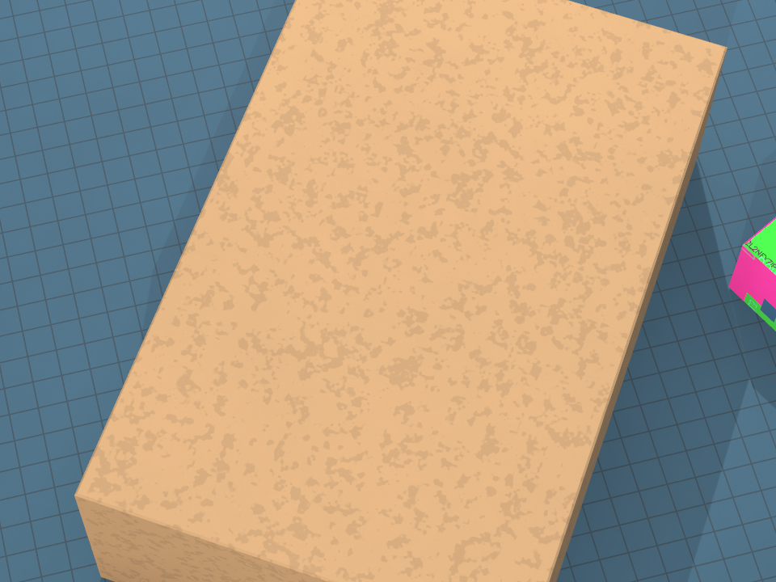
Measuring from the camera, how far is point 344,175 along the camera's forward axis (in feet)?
2.549

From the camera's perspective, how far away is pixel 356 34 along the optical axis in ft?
2.638

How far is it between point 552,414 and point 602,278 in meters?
0.055

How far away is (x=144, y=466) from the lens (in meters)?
0.726

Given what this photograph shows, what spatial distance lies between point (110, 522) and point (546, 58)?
0.767 ft

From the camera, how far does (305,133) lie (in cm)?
78.5

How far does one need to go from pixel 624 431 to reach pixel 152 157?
221mm

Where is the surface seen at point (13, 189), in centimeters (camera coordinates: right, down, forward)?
(-15.0, -4.1, 86.9)

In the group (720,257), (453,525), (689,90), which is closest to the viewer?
(453,525)

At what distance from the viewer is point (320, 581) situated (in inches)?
28.02

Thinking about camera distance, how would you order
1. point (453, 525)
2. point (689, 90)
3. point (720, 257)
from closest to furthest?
point (453, 525)
point (689, 90)
point (720, 257)

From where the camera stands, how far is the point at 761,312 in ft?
2.765

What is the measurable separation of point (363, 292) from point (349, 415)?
4.7 cm

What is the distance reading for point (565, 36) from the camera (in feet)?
2.640

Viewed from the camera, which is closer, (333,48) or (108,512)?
(108,512)

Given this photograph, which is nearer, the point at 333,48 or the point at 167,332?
the point at 167,332

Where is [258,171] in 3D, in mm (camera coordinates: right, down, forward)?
(-47, -43, 777)

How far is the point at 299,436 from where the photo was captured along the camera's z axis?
2.399 ft

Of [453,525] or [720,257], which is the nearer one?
[453,525]

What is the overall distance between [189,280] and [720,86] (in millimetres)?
261

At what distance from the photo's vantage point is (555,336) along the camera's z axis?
0.749 metres

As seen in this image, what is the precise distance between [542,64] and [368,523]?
191mm

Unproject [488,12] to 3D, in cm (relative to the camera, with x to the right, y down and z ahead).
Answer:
(3.8, -10.4, 80.9)
